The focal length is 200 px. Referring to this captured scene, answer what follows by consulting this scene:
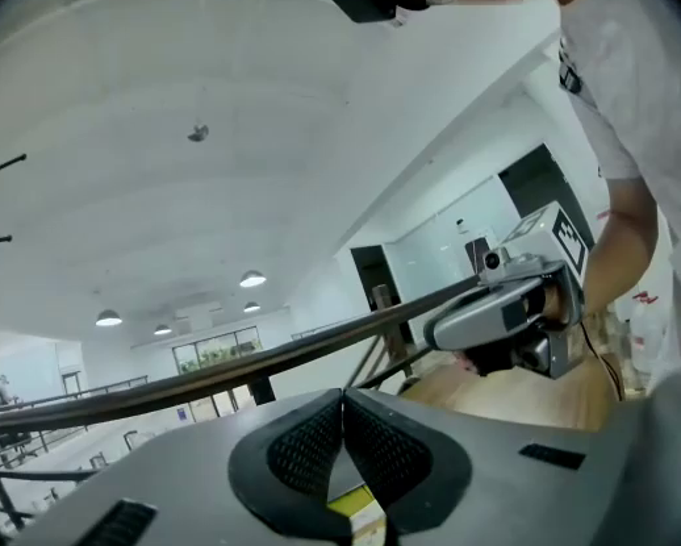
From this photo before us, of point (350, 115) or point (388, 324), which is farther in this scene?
point (350, 115)

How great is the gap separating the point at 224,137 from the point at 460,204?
178.56 inches

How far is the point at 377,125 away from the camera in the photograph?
7.677 feet

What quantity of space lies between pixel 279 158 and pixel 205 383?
3.986 m

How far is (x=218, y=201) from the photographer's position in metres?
3.800

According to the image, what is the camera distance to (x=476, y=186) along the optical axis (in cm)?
332.2

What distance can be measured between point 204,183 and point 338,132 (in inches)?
102.37

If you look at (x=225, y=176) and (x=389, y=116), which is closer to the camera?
(x=389, y=116)

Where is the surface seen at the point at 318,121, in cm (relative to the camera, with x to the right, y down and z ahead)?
(-35.8, -257.3, 297.8)

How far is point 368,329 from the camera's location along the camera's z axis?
69.3 cm

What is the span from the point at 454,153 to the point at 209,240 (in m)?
5.932

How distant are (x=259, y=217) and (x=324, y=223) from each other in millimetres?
1978

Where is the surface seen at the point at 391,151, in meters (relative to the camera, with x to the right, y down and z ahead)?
(0.620, -1.510, 2.267)

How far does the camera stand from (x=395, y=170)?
7.497 ft

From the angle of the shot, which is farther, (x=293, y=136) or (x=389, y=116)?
(x=293, y=136)

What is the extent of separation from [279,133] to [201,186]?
1756 millimetres

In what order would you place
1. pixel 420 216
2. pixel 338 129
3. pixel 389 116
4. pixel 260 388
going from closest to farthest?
1. pixel 260 388
2. pixel 389 116
3. pixel 338 129
4. pixel 420 216

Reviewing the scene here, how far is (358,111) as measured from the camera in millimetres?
2551

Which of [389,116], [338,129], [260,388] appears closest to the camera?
[260,388]

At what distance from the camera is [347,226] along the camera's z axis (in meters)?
3.370

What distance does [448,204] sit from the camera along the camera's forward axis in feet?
12.952

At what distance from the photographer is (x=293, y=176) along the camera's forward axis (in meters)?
4.075

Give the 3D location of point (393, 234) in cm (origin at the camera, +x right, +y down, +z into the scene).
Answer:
(149.2, -108.9, 549.8)
